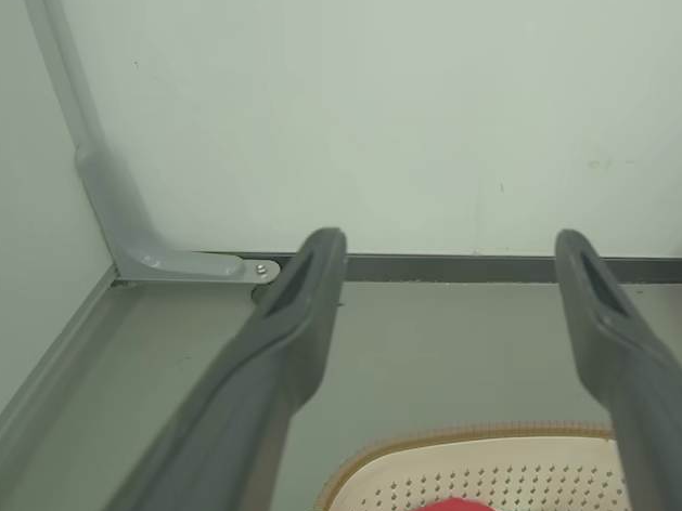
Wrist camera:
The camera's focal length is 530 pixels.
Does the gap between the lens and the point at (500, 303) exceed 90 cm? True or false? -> False.
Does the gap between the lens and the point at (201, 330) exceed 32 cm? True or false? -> True.
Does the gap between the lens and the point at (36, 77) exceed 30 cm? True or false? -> True.
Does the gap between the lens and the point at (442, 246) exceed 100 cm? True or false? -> False.
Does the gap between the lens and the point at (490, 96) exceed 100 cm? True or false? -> False.
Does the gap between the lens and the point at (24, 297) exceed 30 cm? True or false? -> True.
